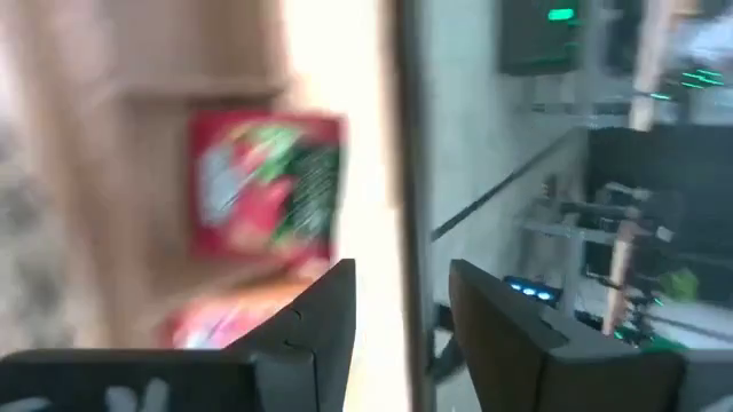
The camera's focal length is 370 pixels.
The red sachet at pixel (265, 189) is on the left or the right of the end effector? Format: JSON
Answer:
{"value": "left"}
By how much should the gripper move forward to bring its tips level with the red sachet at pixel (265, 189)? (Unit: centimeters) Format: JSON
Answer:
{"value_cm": 3.6}
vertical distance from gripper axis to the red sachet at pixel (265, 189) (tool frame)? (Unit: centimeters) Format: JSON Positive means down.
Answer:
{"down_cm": -1.3}
